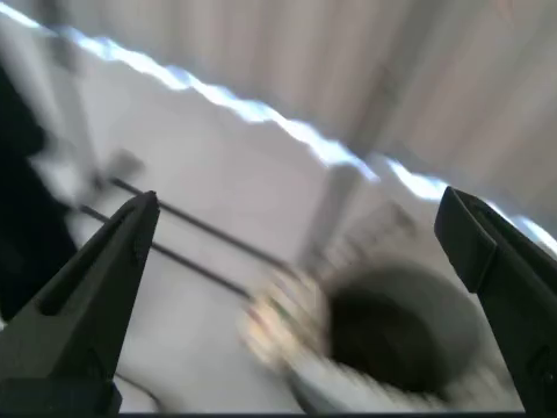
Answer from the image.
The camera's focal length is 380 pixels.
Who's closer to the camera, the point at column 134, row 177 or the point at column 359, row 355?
the point at column 359, row 355
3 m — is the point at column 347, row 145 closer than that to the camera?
yes
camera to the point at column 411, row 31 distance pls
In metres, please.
roughly 1.15 m
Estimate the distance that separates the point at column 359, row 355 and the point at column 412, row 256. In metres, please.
roughly 0.35 m
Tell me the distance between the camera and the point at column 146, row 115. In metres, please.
roughly 1.49 m
